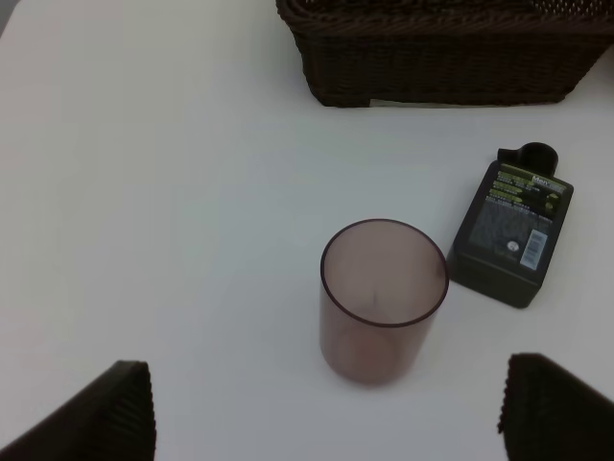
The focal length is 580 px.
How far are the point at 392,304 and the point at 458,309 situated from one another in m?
0.059

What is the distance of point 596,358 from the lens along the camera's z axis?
0.376m

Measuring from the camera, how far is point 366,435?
34.4 cm

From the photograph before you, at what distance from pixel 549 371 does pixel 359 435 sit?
0.832ft

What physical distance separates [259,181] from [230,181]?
23 millimetres

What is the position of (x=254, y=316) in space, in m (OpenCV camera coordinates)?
(-0.038, 0.056, 0.389)

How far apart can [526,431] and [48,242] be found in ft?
1.269

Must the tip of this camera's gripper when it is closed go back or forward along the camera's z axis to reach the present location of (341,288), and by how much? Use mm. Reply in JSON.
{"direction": "forward", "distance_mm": 225}

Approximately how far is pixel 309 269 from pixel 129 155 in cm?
18.2

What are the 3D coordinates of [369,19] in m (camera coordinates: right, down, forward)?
(0.042, -0.153, 0.421)

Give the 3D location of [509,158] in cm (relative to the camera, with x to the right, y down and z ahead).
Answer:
(15.7, -5.8, 46.4)

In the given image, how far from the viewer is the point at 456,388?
362mm

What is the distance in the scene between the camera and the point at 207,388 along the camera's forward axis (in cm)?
35.9

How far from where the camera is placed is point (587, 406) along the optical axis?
0.095m

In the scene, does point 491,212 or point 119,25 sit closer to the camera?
point 491,212

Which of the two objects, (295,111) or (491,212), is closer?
(491,212)

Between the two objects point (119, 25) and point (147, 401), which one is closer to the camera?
point (147, 401)

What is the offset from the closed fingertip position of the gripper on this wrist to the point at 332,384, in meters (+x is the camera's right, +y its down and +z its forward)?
(0.009, 0.064, 0.238)

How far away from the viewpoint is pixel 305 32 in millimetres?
432

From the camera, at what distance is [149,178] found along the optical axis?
46.0 centimetres

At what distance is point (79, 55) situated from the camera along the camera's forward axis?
1.803ft

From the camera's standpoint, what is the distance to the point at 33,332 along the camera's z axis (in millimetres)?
379

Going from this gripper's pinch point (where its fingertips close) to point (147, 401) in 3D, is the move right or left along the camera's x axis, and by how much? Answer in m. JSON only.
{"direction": "left", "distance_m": 0.036}

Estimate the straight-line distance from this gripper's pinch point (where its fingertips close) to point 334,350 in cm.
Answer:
22.0

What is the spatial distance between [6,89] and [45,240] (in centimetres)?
18.1

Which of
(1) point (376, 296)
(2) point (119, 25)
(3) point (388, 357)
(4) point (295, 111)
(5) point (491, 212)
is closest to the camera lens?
(3) point (388, 357)

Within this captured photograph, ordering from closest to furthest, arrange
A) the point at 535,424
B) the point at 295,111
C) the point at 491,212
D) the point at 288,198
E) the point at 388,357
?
1. the point at 535,424
2. the point at 388,357
3. the point at 491,212
4. the point at 288,198
5. the point at 295,111
